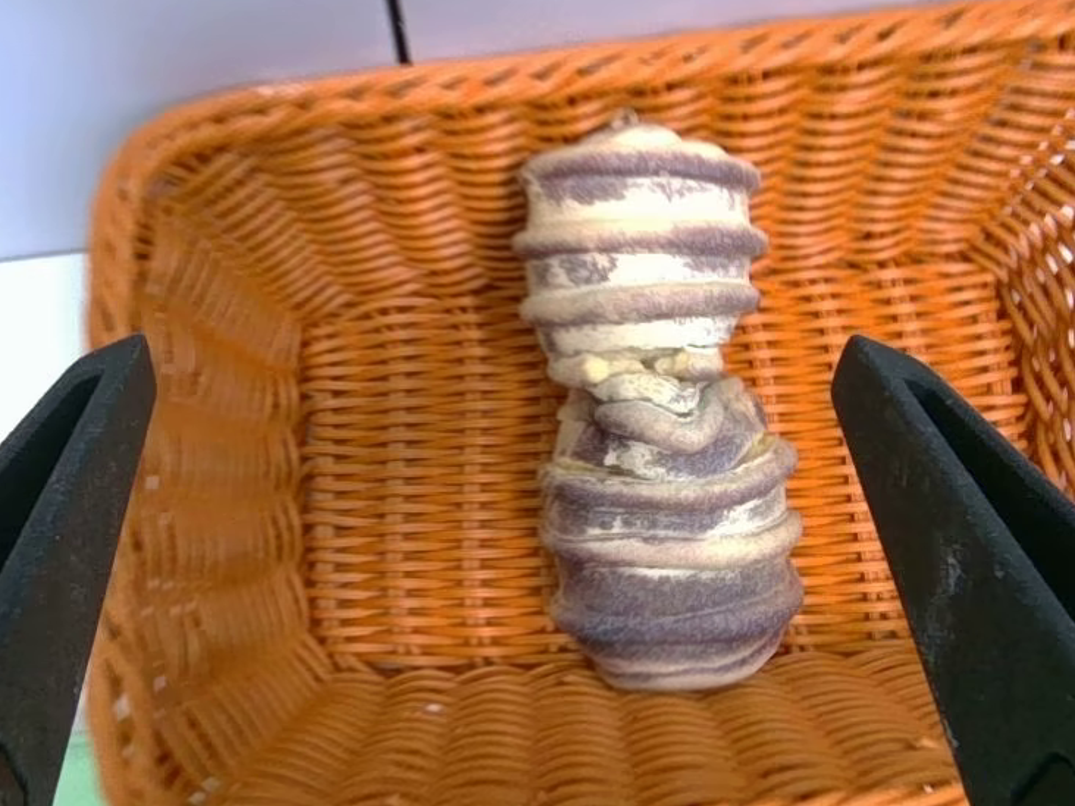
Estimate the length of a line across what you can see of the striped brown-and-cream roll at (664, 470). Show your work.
Actual size ≈ 15.0 cm
Edge pixels: (632, 118), (685, 690)
Apparent size = √((685 − 632)² + (690 − 118)²) = 574 px
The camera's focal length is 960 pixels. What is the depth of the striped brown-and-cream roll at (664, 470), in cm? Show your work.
Depth = focal length × actual size ÷ apparent size = 960 × 15.0 ÷ 574 = 25.1 cm
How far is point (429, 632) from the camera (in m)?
0.294
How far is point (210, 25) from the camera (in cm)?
24.2
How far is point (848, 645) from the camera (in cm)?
27.9
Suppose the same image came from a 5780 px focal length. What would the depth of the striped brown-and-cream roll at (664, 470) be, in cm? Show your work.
Depth = focal length × actual size ÷ apparent size = 5780 × 15.0 ÷ 574 = 151.0 cm
